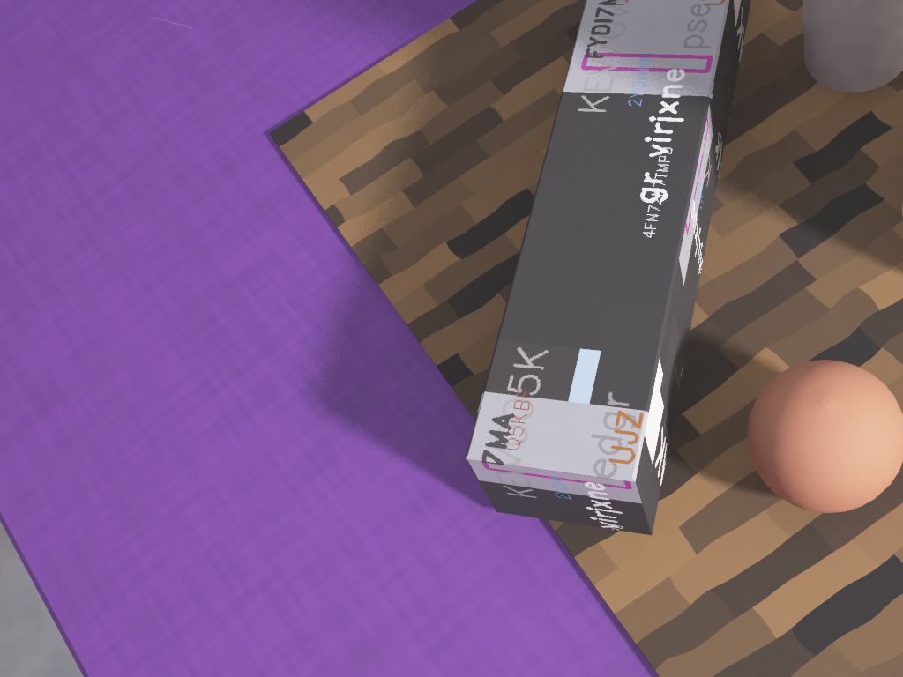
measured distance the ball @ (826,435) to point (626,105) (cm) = 12.0
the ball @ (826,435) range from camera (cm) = 30.6
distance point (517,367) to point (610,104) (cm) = 9.1
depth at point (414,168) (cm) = 43.0
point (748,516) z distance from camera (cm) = 34.0
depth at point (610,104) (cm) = 37.2
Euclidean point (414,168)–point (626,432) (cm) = 15.1
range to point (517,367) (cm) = 33.5
